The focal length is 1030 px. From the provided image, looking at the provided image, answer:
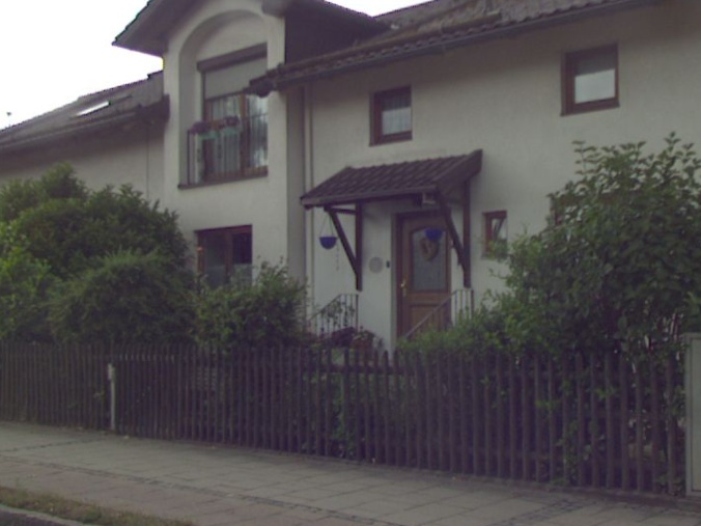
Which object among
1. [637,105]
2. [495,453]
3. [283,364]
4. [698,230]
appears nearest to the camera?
[698,230]

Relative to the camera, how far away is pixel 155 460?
9937mm

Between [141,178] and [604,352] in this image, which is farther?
[141,178]

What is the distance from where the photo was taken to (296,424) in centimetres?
992

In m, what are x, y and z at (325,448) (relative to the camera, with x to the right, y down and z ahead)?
(-0.24, 1.71, 9.73)

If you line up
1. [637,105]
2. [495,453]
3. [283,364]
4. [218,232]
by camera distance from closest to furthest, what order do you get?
[495,453], [283,364], [637,105], [218,232]

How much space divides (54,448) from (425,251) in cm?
600

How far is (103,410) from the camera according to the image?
11.9 metres

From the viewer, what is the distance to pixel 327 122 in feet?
51.8

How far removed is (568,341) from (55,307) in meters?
7.24

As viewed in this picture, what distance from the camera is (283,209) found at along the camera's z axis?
623 inches

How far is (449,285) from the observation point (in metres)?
14.3

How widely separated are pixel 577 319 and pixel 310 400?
10.5 feet

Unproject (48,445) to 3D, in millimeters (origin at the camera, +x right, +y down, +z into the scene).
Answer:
(-3294, 1940, 11174)

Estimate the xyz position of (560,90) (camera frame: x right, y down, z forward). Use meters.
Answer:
(2.63, -2.10, 13.14)

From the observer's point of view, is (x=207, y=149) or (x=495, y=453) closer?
(x=495, y=453)

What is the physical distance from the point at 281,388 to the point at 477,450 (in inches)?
107

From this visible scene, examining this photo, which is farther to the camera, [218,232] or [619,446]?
[218,232]

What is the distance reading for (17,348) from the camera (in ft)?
44.0

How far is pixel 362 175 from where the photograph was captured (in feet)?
48.4

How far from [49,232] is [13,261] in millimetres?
1059

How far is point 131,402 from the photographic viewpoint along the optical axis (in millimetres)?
12542

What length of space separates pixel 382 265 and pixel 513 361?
6.66 m
